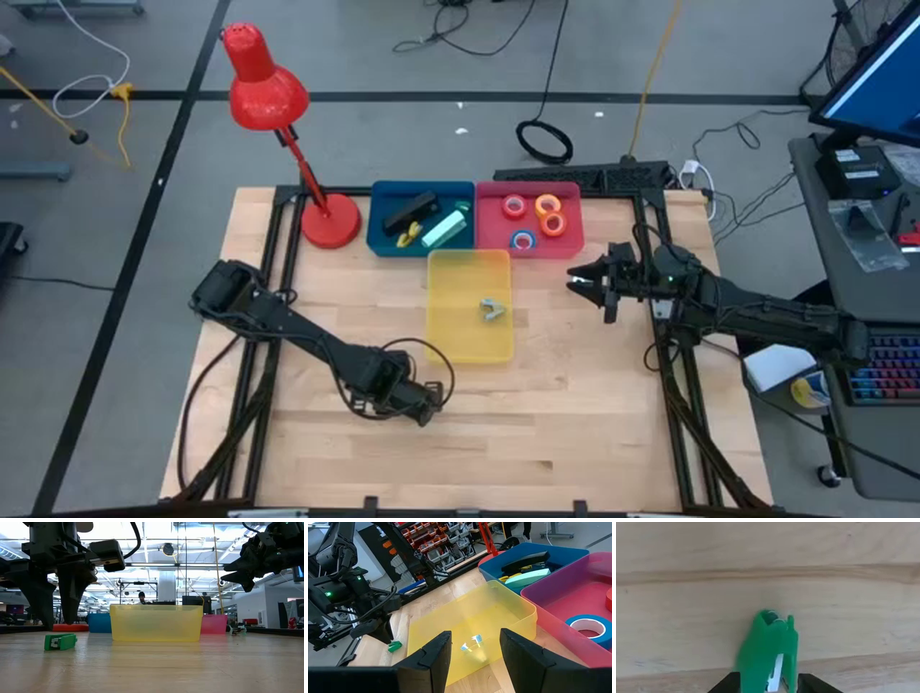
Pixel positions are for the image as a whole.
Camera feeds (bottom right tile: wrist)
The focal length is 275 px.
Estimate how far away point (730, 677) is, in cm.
10.1
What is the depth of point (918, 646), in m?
0.149
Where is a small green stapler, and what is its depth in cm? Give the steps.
Position in the image: (767, 656)
Edge pixels: (736, 655), (798, 657)
Size in the image = √((798 − 736)² + (657 − 655)²) = 62 px
True size ≈ 2.9 cm
Distance from the camera = focal length × true size ÷ size in the image = 275 × 2.9 ÷ 62 = 12.9 cm
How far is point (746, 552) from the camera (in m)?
0.114
